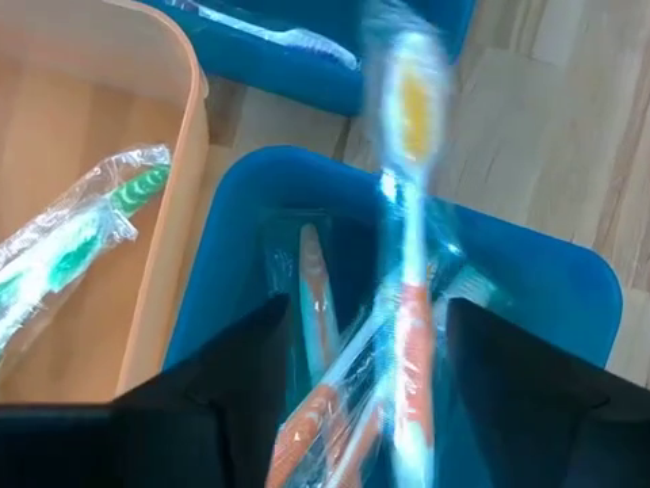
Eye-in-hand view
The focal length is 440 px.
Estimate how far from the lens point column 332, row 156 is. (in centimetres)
approximately 18.7 cm
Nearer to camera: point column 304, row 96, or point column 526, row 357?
point column 526, row 357
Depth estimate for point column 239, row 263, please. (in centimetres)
approximately 16.4 cm
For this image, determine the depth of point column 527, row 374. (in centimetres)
approximately 6.9 cm
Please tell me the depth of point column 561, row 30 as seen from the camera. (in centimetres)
approximately 19.4 cm
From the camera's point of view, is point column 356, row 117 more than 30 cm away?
nope
